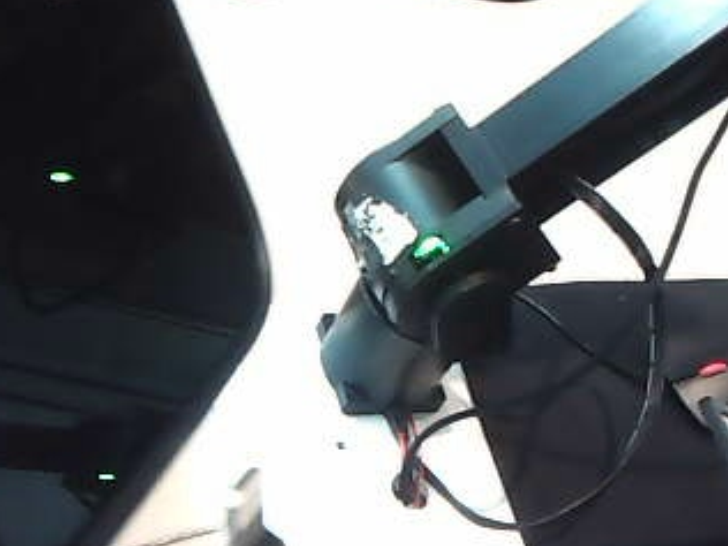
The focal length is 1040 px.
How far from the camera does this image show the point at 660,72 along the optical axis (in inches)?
18.45

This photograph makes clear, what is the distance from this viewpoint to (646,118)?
49.2 centimetres

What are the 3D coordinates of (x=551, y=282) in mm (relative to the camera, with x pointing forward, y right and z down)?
(704, 126, 6)

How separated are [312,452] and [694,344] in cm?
31.6

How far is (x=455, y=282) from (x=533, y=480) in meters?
0.154

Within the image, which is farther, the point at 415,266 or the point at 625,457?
the point at 625,457

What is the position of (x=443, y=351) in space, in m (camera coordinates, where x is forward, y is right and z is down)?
(0.509, 0.039, 0.038)

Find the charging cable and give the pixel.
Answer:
[245, 533]

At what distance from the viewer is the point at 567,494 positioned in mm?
585

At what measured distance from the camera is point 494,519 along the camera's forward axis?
55.3cm

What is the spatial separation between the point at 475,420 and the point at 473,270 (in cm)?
13.9

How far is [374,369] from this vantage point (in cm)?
54.9

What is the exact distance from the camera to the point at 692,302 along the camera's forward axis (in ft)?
2.473

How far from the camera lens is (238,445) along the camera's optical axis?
1.702ft

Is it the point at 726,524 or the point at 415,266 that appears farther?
the point at 726,524

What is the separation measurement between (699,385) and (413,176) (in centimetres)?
29.5

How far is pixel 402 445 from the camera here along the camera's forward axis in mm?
561
